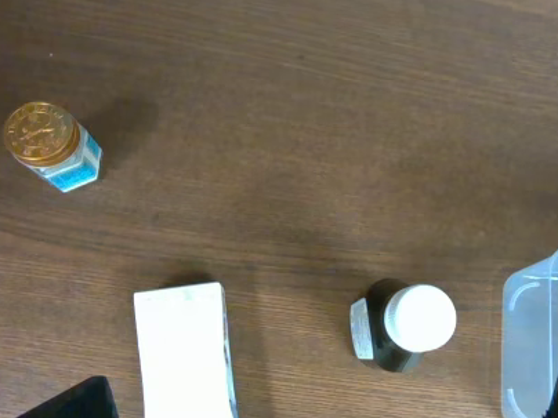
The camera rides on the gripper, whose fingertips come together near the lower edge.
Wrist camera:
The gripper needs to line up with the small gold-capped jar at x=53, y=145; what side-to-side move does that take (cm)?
left 16.7 cm
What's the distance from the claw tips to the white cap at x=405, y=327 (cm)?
around 11.0 cm
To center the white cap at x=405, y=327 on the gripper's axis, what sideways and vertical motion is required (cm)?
right 3.1 cm, down 5.1 cm
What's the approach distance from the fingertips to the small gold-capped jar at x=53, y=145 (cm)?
around 18.8 cm
